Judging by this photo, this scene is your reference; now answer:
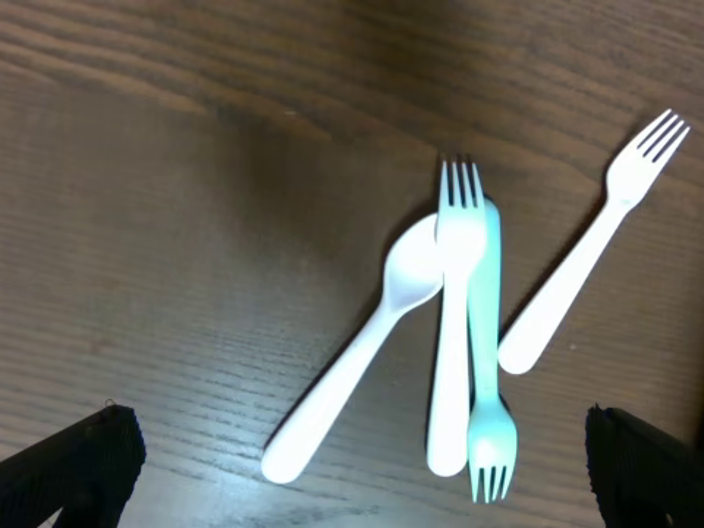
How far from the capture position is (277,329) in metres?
0.241

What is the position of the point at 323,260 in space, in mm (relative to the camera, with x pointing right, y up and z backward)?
(-14, 2, -243)

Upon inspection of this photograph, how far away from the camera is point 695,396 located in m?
0.263

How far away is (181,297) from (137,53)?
0.398 feet

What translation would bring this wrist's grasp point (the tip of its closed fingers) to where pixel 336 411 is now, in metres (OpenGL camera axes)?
(-0.008, -0.041, -0.145)

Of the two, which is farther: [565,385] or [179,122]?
[565,385]

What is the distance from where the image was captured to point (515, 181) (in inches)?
9.91

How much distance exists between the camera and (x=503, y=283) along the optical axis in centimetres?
25.2

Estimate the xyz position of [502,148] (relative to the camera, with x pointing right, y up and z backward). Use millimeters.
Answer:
(80, 61, -251)

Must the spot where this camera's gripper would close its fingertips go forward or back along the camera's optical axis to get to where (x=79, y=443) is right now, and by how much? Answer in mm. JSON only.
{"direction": "back", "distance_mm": 18}

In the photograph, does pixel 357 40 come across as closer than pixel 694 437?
Yes

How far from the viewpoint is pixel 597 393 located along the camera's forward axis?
25.8cm

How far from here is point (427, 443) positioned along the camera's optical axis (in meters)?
0.248

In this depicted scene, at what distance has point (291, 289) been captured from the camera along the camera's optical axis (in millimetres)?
241

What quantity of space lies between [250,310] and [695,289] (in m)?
0.245

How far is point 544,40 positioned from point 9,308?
0.997ft

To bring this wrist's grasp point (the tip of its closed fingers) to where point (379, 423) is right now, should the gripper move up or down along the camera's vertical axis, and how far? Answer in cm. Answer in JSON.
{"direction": "down", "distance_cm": 4.9}

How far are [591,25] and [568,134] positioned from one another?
0.200 ft

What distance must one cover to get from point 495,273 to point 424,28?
0.132 metres

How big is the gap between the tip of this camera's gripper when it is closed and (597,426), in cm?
4.8

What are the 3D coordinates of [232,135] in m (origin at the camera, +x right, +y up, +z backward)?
(-0.060, 0.064, -0.238)

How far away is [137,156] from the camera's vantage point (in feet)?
0.767

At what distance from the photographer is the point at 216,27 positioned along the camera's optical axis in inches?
9.31

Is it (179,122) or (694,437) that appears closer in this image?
(179,122)

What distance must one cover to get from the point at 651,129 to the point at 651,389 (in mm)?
143
